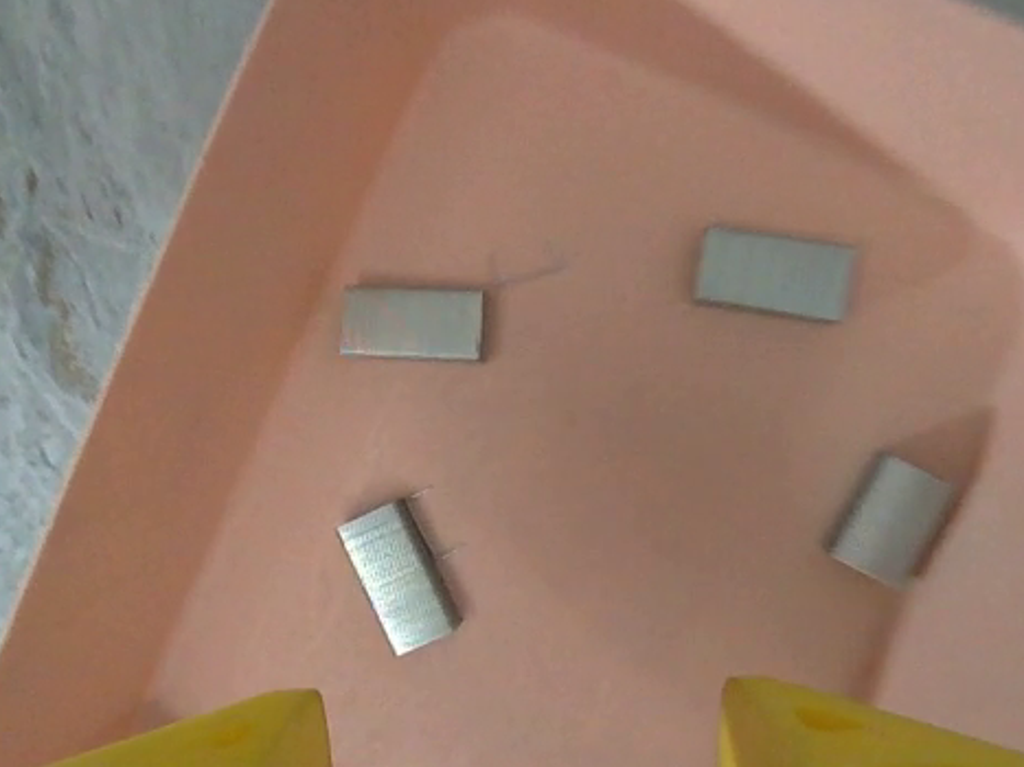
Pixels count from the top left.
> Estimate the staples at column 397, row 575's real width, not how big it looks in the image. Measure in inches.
0.5 inches
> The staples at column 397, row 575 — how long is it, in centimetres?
2.5 centimetres
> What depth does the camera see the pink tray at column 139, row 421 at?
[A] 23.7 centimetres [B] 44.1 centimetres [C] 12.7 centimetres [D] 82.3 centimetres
C
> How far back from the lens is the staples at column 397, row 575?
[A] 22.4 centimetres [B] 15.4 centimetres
B
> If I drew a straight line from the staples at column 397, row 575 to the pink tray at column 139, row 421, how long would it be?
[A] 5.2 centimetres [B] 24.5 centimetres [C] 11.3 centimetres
A
